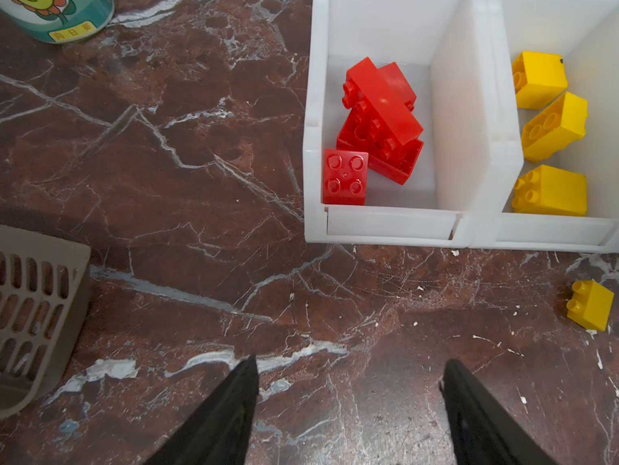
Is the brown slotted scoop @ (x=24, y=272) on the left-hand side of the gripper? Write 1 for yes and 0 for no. 1
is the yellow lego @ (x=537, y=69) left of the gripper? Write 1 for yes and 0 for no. 0
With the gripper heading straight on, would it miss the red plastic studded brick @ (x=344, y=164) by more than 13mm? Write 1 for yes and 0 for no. 1
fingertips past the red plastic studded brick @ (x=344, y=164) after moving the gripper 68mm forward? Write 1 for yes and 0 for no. 0
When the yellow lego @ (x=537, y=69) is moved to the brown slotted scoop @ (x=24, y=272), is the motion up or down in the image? Down
